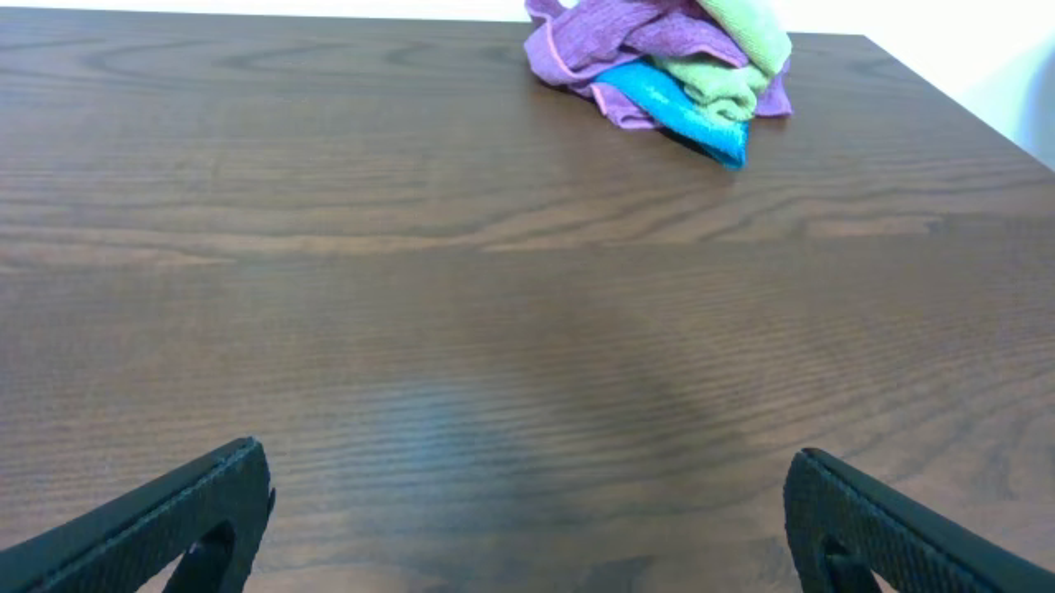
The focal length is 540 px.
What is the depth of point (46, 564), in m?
0.054
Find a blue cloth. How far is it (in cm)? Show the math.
Pixel: (638, 79)
Endpoints: (615, 66), (745, 150)
Apparent size = √((745 − 615)² + (150 − 66)²) = 155 px
True size ≈ 12.4 cm
Distance from the camera = focal length × true size / apparent size = 540 × 12.4 / 155 = 43.2 cm
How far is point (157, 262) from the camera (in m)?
0.293
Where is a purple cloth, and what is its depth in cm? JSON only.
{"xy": [595, 35], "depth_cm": 41.8}
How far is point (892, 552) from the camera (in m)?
0.069
